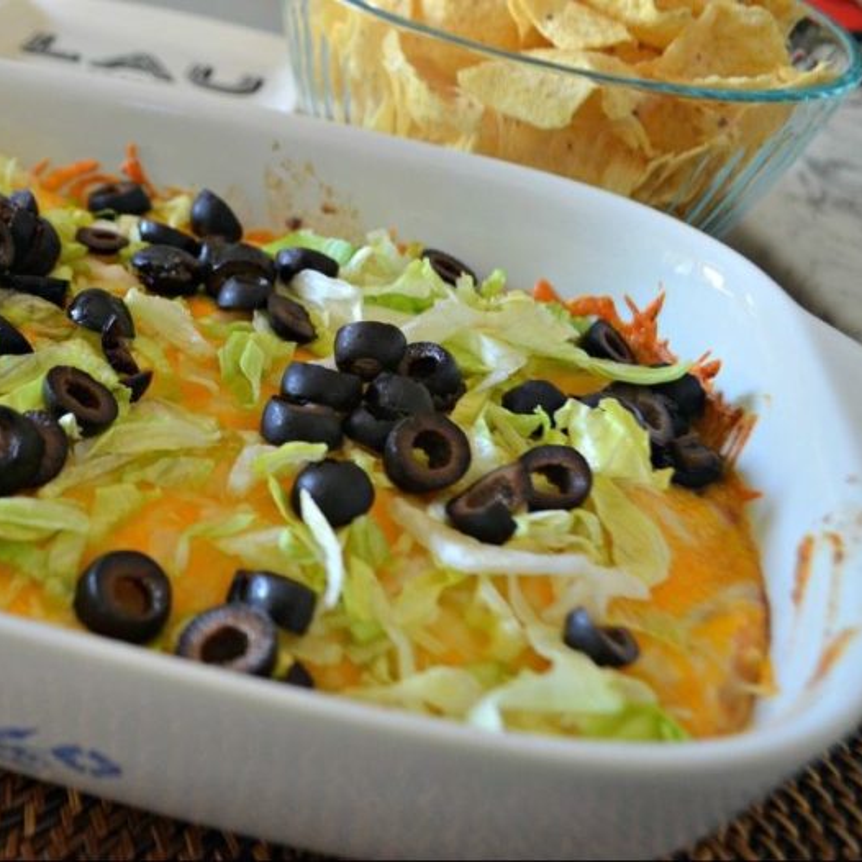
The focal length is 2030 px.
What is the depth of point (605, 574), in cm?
37.8
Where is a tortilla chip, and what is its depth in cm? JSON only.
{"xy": [571, 149], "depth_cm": 50.3}
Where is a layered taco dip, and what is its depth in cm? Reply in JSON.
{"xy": [125, 425], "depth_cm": 40.4}
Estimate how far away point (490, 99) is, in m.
0.487
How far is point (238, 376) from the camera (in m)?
0.430
